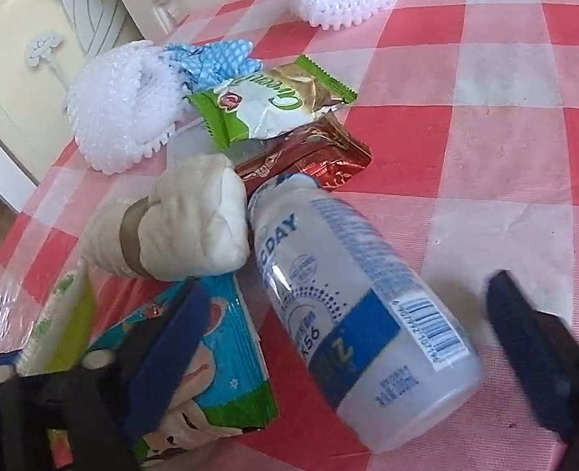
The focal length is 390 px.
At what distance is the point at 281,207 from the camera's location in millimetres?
122

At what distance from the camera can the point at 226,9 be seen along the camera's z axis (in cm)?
37.4

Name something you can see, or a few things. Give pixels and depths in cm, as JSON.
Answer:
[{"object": "knotted off-white rag", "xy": [191, 223], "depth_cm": 12.9}, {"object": "cartoon-printed packet", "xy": [222, 367], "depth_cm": 12.6}, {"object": "blue label", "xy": [360, 305], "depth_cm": 9.2}, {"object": "brown wrapper", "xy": [328, 155], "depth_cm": 15.7}, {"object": "cloth", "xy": [62, 317], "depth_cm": 12.5}, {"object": "green snack wrapper", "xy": [266, 104], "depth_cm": 18.0}]

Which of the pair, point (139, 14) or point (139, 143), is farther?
point (139, 14)

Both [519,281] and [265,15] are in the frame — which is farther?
[265,15]

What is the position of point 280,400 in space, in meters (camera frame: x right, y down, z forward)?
(-0.005, 0.060, 0.130)

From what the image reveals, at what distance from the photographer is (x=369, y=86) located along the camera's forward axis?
0.199 meters

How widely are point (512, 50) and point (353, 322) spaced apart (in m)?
0.181

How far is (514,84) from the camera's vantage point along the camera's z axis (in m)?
0.156

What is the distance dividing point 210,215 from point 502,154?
120 mm

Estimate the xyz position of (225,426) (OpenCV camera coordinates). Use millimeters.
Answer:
(-22, 61, 111)

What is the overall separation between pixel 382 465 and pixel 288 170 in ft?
0.387

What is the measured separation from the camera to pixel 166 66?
22.2cm

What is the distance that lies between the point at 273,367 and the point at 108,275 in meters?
0.122

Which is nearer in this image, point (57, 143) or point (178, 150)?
point (178, 150)

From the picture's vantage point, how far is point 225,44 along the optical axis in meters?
0.227

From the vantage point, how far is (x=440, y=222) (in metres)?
0.139

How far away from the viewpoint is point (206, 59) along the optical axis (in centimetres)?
22.2
